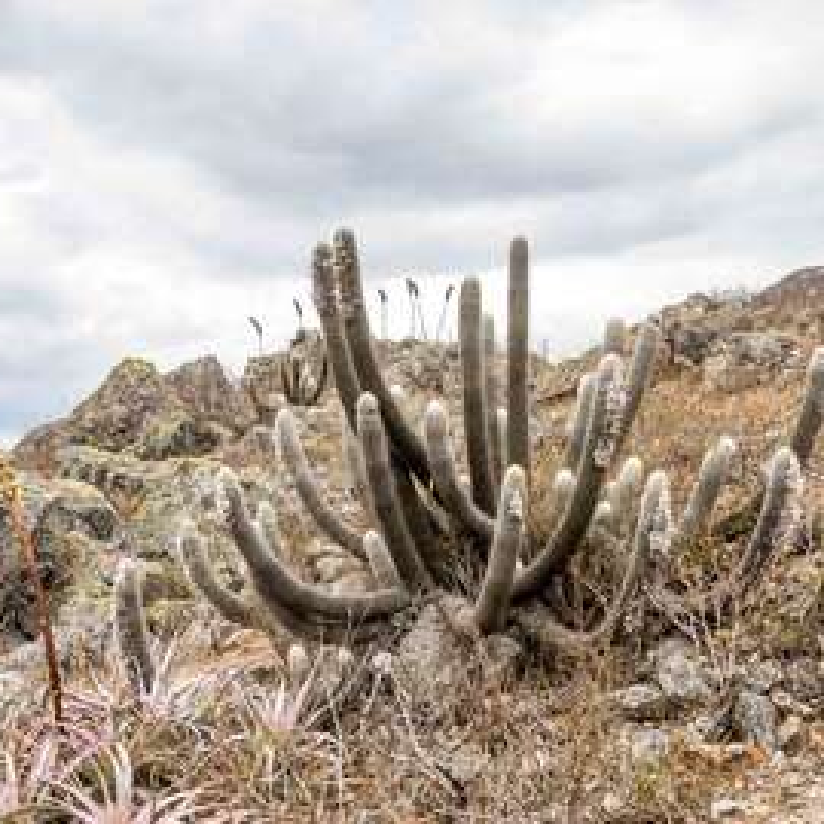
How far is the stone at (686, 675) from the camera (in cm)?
382.3
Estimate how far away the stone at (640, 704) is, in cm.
377.1
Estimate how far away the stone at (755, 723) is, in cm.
350.0
